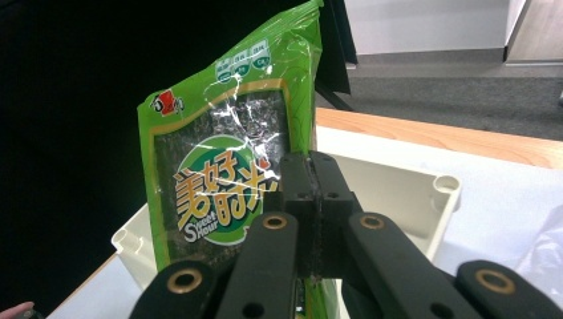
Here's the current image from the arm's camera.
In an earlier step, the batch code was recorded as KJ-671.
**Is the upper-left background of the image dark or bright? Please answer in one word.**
Dark

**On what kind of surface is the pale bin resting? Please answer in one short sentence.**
It is resting on a white surface with a wood-coloured edge.

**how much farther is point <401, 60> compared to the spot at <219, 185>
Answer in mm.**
1517 millimeters

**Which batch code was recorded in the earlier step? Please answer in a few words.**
Batch code KJ-671

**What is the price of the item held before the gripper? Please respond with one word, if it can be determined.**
Unknown

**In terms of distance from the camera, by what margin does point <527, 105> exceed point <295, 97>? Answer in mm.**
1013 millimeters

